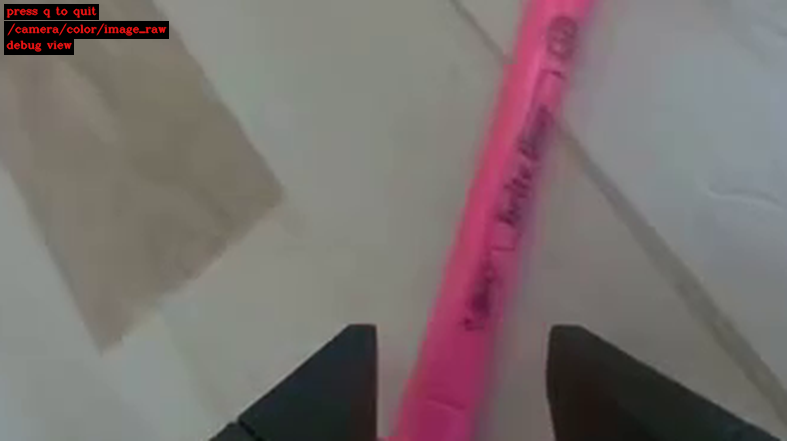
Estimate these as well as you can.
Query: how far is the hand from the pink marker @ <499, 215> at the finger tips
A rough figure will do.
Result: 2 cm.
